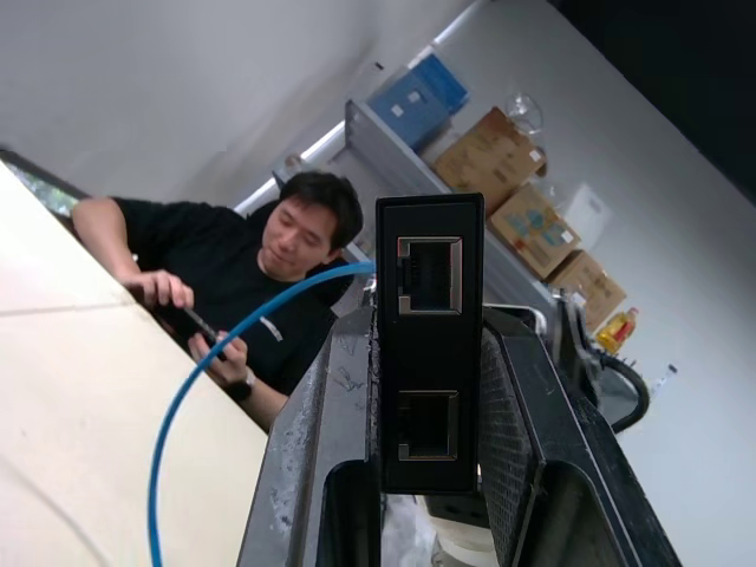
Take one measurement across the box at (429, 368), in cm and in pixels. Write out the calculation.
True size ≈ 5.7 cm
Edge pixels: (429, 196), (429, 493)
Apparent size = 493 − 196 = 297 px
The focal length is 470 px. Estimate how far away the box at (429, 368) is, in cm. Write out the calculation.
Depth = focal length × true size ÷ apparent size = 470 × 5.7 ÷ 297 = 9.0 cm
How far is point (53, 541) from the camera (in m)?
0.258
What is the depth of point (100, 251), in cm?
78.6
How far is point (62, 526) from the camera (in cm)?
27.1
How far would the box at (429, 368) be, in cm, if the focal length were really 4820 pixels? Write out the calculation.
Depth = focal length × true size ÷ apparent size = 4820 × 5.7 ÷ 297 = 92.5 cm
